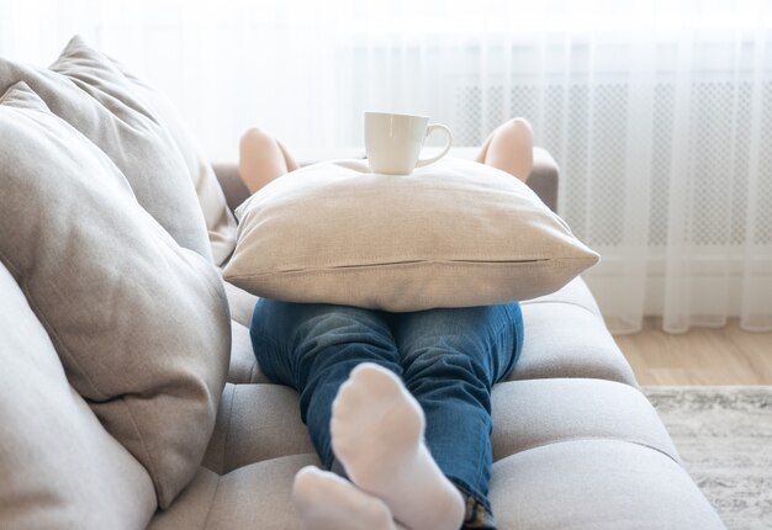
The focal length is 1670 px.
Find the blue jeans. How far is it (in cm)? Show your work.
Location: (408, 353)
Edge pixels: (250, 328), (490, 397)
Size in the image = √((490 − 250)² + (397 − 328)²) = 250 px
True size ≈ 28.9 cm
Distance = focal length × true size ÷ size in the image = 1670 × 28.9 ÷ 250 = 193.1 cm
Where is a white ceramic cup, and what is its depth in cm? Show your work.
Location: (400, 142)
Edge pixels: (365, 142), (451, 141)
Size in the image = √((451 − 365)² + (142 − 141)²) = 86 px
True size ≈ 11.2 cm
Distance = focal length × true size ÷ size in the image = 1670 × 11.2 ÷ 86 = 217.5 cm
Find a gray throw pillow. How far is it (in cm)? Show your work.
Location: (191, 159)
Edge pixels: (78, 36), (233, 248)
Size in the image = √((233 − 78)² + (248 − 36)²) = 263 px
True size ≈ 39.8 cm
Distance = focal length × true size ÷ size in the image = 1670 × 39.8 ÷ 263 = 252.7 cm
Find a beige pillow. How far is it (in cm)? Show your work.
Location: (402, 237)
Edge pixels: (239, 237), (595, 255)
Size in the image = √((595 − 239)² + (255 − 237)²) = 356 px
True size ≈ 42.9 cm
Distance = focal length × true size ÷ size in the image = 1670 × 42.9 ÷ 356 = 201.2 cm
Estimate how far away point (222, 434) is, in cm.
196.4
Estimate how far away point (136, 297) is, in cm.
181.6
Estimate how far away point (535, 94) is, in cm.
340.2
